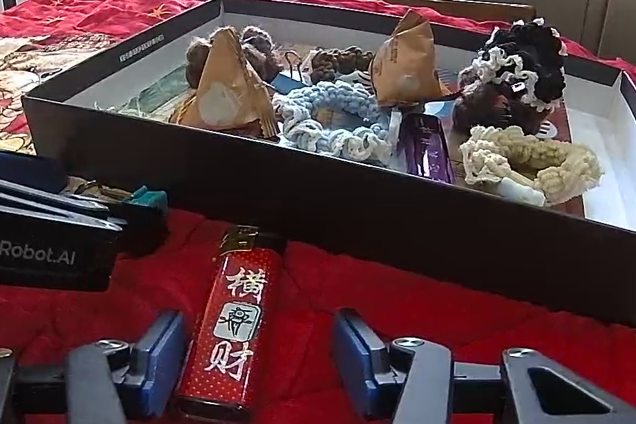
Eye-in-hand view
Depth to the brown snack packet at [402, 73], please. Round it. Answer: roughly 10in
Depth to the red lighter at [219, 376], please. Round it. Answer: roughly 6in
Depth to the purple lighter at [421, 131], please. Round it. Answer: roughly 10in
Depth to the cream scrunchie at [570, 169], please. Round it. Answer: roughly 8in
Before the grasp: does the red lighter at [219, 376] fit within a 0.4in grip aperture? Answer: no
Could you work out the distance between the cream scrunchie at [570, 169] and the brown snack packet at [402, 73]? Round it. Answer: roughly 4in
